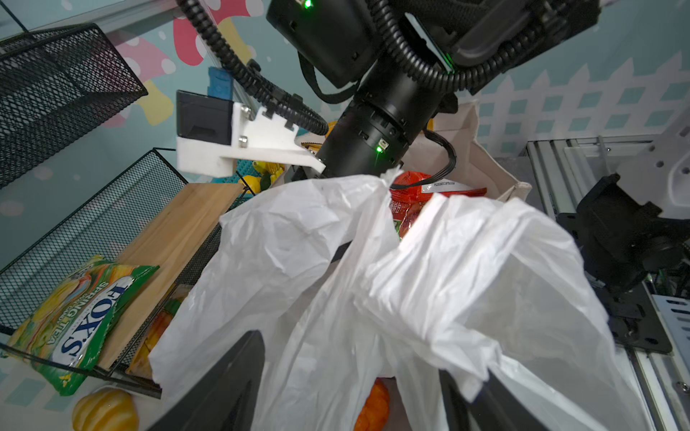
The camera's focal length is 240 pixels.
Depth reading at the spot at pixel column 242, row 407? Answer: I'd estimate 8.0 centimeters.
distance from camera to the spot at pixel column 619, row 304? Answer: Depth: 31.2 centimeters.
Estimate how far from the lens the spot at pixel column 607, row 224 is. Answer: The camera is 28.3 centimeters from the spot at pixel column 607, row 224.
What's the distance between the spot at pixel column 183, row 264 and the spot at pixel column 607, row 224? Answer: Roughly 54.6 centimeters in a straight line.
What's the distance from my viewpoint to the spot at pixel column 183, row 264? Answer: Maybe 34.4 centimeters.
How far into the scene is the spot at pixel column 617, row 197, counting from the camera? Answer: Maybe 27.3 centimeters.
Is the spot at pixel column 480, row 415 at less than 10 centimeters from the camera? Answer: yes
